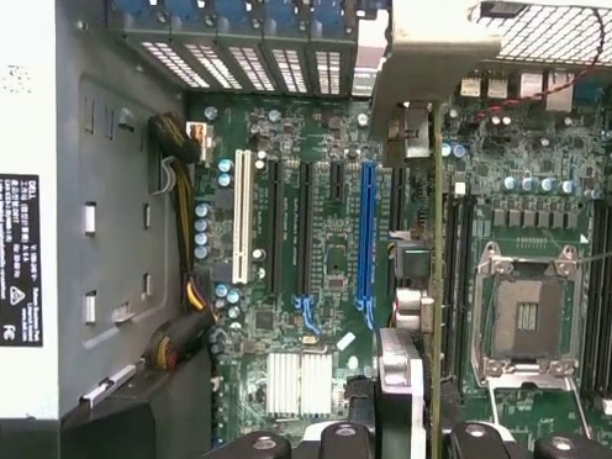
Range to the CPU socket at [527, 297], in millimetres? Close to 339 mm.
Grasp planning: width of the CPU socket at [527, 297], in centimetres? I'd put it at 7.8 cm.
